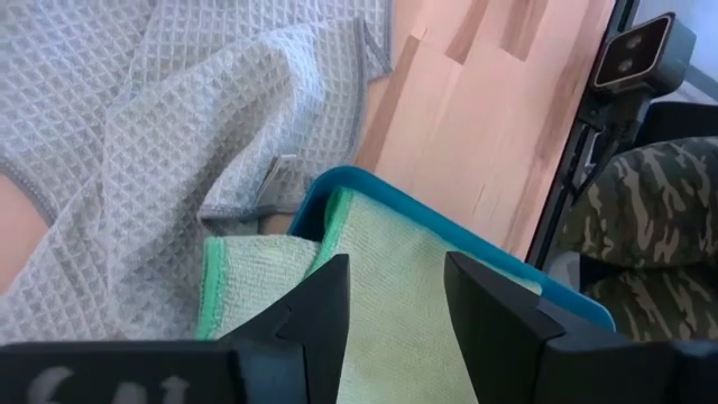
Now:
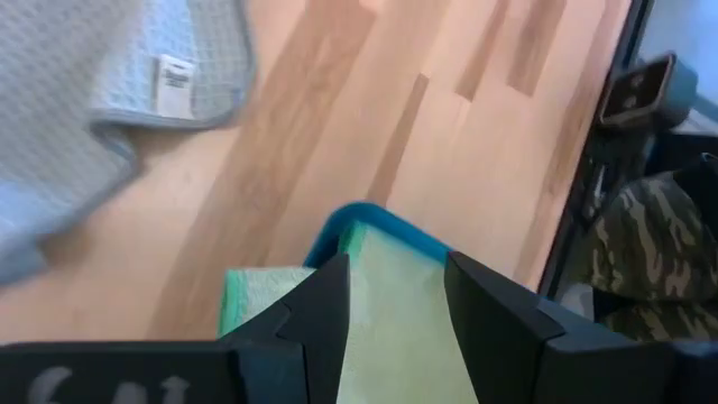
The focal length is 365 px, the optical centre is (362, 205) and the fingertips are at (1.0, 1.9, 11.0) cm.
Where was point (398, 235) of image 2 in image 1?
[387, 201]
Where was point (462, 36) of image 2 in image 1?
out of view
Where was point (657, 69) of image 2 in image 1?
[656, 28]
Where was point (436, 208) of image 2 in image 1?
[427, 174]
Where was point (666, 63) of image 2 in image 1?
[665, 22]
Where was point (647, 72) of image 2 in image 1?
[645, 32]
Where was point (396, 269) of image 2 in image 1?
[384, 235]
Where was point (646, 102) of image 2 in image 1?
[642, 65]
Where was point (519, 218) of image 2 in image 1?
[511, 181]
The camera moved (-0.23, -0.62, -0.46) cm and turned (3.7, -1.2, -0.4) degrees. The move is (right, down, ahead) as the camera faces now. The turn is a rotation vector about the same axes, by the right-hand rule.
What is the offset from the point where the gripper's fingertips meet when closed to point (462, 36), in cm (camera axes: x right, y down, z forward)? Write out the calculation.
In image 1: out of view, so can't triangulate
Depth by eye ~ 26.9 cm
Right of the camera ~ 7.5 cm
Down from the camera ~ -12.6 cm
From the fingertips = (right, down, depth) - fingertips = (7.5, -12.6, 26.9) - (1.0, 1.9, 11.0) = (6.5, -14.5, 15.9) cm
Would the fingertips close on that exact spot? no
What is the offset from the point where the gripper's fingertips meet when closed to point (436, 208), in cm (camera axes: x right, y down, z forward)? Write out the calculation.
In image 1: (427, 174)
Lens distortion: small, but there's too little parallax to triangulate reliably
Depth by eye ~ 25.2 cm
Right of the camera = (x - centre x) * depth / focal length = (436 - 362) * 25.2 / 365 = 5.1 cm
Down from the camera = (y - centre y) * depth / focal length = (208 - 205) * 25.2 / 365 = 0.2 cm
From the fingertips = (right, down, depth) - fingertips = (5.1, 0.2, 25.2) - (1.0, 1.9, 11.0) = (4.1, -1.7, 14.2) cm
Would the fingertips close on that exact spot? no
